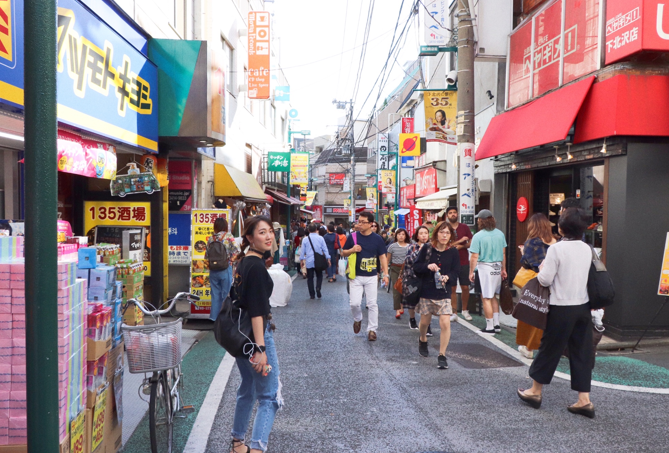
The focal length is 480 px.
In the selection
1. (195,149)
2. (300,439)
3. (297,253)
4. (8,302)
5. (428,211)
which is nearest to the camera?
(8,302)

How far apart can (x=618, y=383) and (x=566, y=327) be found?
1.50 m

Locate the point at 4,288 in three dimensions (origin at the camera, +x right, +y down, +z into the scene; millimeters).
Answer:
(-1771, 333, 2570)

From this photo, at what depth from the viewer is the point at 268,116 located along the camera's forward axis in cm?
2421

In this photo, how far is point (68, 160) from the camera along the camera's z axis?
20.1ft

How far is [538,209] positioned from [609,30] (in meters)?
4.26

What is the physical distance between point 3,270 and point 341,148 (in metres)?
39.7

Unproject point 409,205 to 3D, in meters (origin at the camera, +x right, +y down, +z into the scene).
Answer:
(4.45, -1.21, 28.06)

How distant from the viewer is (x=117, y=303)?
11.6ft

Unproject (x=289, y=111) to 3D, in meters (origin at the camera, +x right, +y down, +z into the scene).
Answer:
(-3.16, -8.05, 33.31)

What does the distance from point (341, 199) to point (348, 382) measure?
2300 inches

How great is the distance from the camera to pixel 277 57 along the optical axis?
97.6ft

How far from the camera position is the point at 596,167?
8511 mm

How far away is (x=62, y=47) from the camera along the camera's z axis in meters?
5.79

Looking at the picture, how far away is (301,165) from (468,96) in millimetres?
19455

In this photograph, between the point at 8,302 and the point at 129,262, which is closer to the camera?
the point at 8,302

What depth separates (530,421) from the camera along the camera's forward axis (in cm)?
424

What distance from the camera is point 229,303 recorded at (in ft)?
11.4

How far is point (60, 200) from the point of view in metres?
8.59

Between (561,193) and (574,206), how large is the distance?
602cm

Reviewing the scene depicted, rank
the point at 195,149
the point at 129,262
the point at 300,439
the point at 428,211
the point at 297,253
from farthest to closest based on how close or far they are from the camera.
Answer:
the point at 428,211 → the point at 297,253 → the point at 195,149 → the point at 129,262 → the point at 300,439

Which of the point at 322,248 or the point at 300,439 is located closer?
the point at 300,439

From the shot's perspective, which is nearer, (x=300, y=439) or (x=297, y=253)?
(x=300, y=439)
